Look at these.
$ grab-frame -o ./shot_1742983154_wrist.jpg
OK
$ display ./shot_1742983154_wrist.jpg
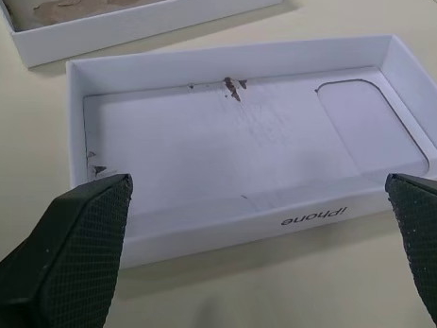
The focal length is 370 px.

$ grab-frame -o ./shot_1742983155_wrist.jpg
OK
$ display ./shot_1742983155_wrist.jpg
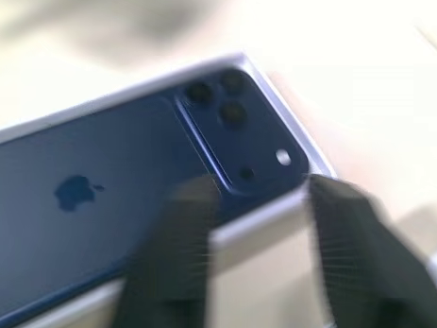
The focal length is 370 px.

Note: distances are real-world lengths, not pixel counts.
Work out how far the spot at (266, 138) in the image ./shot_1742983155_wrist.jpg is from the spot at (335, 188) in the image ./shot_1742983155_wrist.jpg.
I'd say 9.6 centimetres.

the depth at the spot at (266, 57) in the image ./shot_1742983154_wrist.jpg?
I'd estimate 20.7 centimetres.

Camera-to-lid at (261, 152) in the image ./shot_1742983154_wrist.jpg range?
Roughly 18.3 centimetres from the viewpoint.

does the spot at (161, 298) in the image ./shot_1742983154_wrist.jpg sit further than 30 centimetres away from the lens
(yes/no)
No

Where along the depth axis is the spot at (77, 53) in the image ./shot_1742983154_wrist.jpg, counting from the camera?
About 21.5 centimetres.

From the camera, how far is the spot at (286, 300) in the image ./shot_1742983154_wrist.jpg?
Looks like 14.2 centimetres.

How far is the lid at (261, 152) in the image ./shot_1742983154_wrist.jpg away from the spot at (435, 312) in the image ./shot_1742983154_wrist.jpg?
Looks like 11.4 centimetres.

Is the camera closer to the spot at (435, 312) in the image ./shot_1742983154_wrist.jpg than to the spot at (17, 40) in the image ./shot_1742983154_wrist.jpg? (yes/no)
Yes

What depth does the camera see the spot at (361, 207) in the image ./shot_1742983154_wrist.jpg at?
Depth: 15.8 centimetres.

